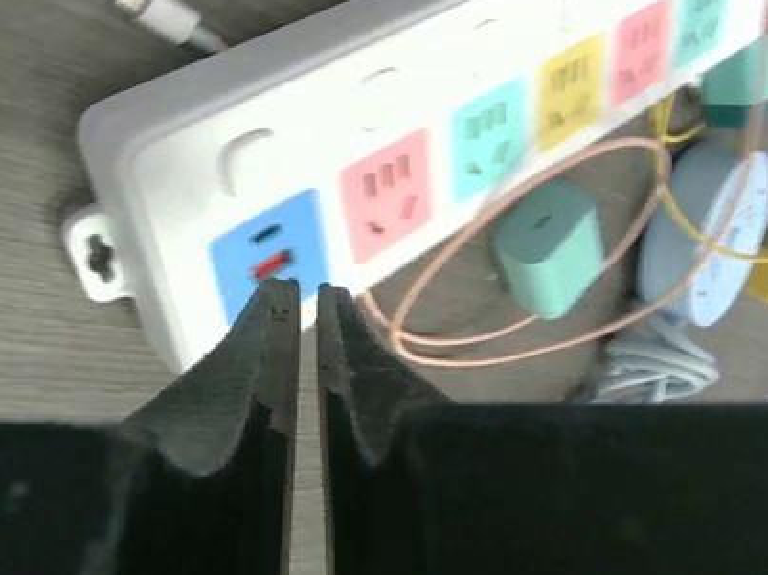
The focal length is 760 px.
**Question:** What is the current distance between the fingertips and the long white power strip seen at (322, 150)? Use a full sentence.
**Answer:** The distance from the fingertips to the long white power strip seen at (322, 150) is 5.6 cm.

